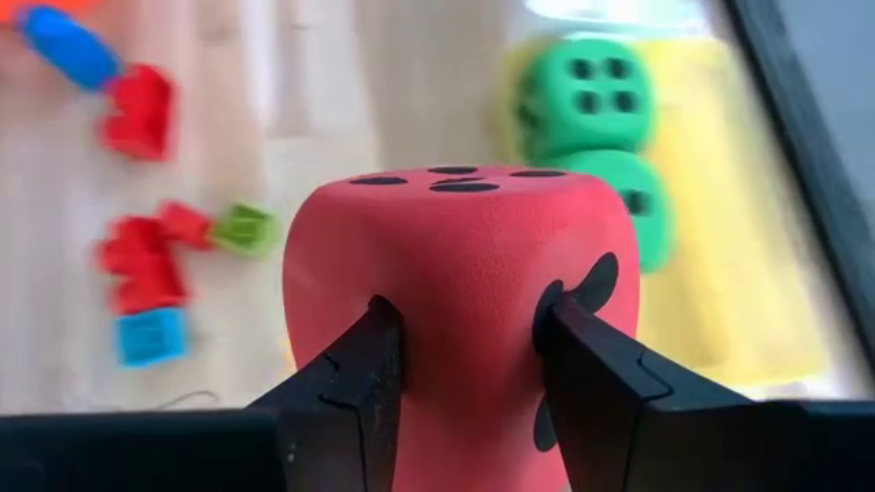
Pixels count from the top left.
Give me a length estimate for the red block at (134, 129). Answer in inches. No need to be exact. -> 3
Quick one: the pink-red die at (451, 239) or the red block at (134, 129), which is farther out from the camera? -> red block
